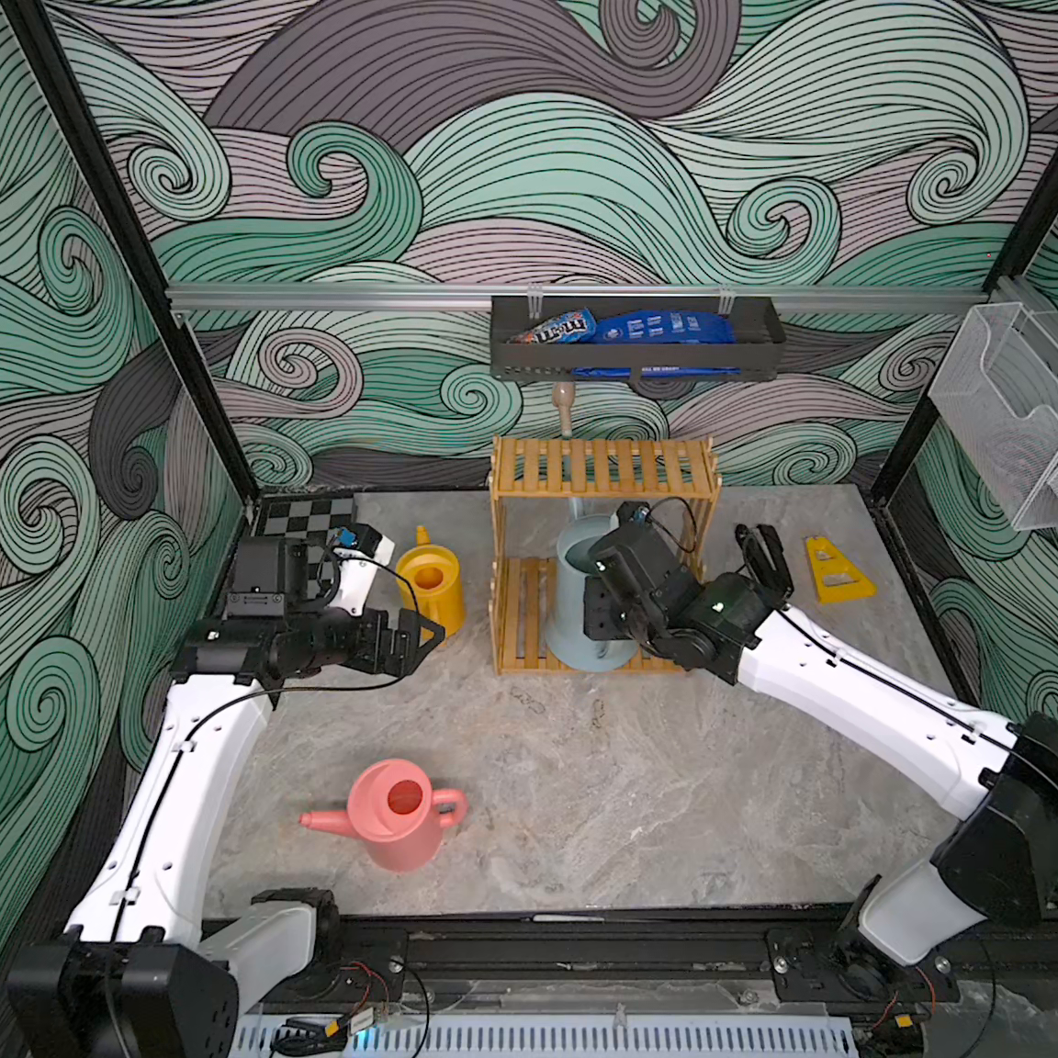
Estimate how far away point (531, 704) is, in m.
0.960
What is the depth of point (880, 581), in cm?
109.1
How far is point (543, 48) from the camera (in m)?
0.755
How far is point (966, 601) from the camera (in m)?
1.048
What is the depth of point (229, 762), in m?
0.475
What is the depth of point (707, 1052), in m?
0.700
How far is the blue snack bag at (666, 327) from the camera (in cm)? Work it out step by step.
True size ≈ 19.9 cm
Edge pixels: (597, 327), (736, 327)
Size in pixels = 736 − 597 = 139 px
Focal length ≈ 670 px
Depth = focal length × true size ÷ size in pixels = 670 × 19.9 ÷ 139 = 95.9 cm
